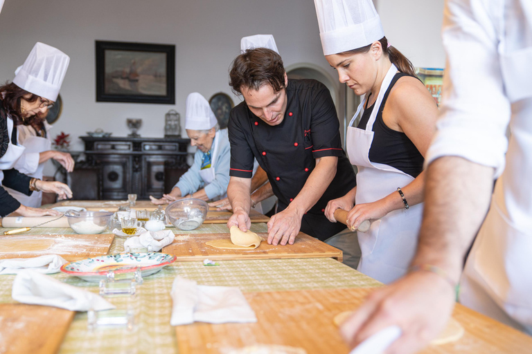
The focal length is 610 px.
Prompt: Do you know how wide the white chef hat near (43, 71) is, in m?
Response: 0.24 metres

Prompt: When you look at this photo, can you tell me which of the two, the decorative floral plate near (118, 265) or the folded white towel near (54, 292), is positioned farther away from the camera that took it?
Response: The decorative floral plate

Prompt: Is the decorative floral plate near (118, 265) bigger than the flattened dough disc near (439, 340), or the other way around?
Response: The decorative floral plate

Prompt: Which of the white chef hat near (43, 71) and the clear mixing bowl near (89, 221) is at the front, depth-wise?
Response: The clear mixing bowl

